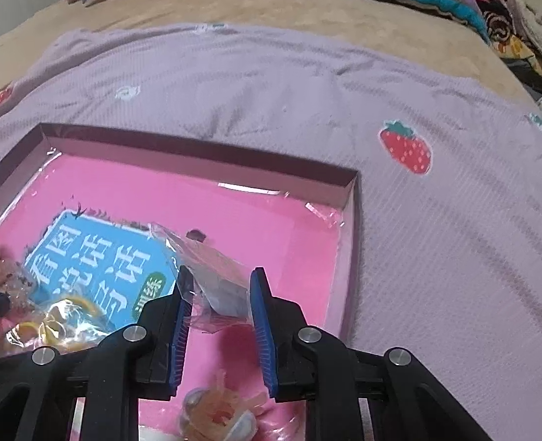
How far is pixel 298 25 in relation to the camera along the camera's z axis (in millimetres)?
485

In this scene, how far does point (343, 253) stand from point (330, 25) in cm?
51.2

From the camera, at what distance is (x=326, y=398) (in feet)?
0.188

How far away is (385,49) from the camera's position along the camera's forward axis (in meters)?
0.444

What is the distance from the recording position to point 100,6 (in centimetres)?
76.2

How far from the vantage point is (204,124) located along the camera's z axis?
271 millimetres

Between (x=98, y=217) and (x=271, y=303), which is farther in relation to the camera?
(x=98, y=217)

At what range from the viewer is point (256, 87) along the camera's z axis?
0.316 meters

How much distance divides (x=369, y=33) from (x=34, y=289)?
64.4 cm

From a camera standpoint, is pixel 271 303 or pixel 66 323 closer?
pixel 271 303

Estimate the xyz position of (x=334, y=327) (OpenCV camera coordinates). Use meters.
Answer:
(0.036, 0.058, 0.155)

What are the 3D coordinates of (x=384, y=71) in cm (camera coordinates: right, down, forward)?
(16.7, -20.1, 36.5)

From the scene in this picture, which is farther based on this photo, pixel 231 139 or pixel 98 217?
pixel 231 139

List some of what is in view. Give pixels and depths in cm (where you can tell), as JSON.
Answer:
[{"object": "lilac strawberry-print blanket", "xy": [321, 100], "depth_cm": 30.7}, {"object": "small clear packet", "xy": [209, 272]}]

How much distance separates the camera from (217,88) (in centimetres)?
31.3

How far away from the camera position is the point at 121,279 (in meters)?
0.176

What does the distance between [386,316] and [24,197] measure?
318mm

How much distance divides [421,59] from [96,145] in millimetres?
521
